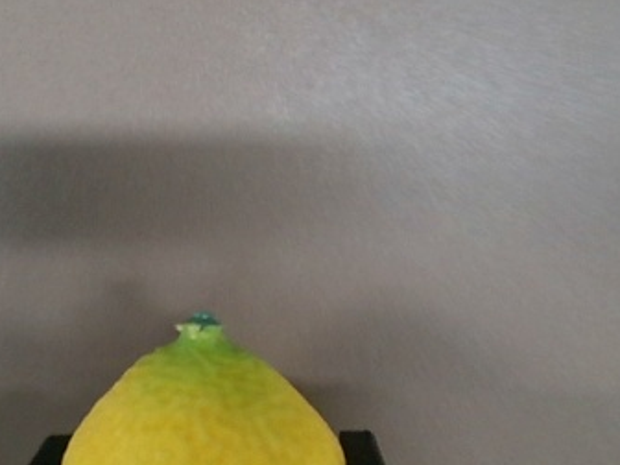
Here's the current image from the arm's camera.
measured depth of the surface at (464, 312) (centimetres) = 18.7
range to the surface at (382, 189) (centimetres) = 18.2
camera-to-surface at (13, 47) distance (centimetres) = 17.4
